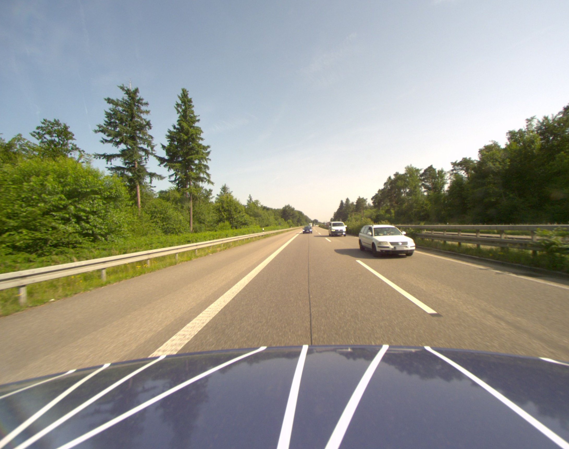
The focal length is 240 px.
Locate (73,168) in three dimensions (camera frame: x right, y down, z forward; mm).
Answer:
(-8653, -2319, 10743)

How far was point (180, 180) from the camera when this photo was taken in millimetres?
53843

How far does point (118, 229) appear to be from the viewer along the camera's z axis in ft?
40.5

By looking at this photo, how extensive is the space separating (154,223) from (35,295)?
119ft

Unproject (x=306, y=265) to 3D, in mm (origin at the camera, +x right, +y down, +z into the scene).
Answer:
(963, 1722, 9839)

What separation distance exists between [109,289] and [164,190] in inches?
1941

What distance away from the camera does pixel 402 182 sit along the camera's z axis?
7263 cm

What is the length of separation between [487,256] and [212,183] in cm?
5074

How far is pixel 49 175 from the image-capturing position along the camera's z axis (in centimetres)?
998

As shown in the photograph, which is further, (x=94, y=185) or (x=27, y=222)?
(x=94, y=185)

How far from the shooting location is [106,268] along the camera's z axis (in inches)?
304

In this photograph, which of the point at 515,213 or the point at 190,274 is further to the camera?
the point at 515,213

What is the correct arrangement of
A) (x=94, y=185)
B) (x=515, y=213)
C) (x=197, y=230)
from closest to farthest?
(x=94, y=185) < (x=515, y=213) < (x=197, y=230)

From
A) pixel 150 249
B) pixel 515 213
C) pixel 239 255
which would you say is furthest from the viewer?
pixel 515 213

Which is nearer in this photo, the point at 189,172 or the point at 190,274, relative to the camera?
the point at 190,274

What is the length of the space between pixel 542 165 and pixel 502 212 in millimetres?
9917

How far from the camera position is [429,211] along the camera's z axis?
62207 mm

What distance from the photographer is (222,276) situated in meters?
8.36

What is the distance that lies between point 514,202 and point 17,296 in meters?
48.7

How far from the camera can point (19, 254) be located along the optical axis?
860cm

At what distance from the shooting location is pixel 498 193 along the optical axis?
39.9m

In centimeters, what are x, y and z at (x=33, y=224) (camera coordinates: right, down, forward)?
(-804, 2, 851)

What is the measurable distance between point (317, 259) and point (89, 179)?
10.4 metres
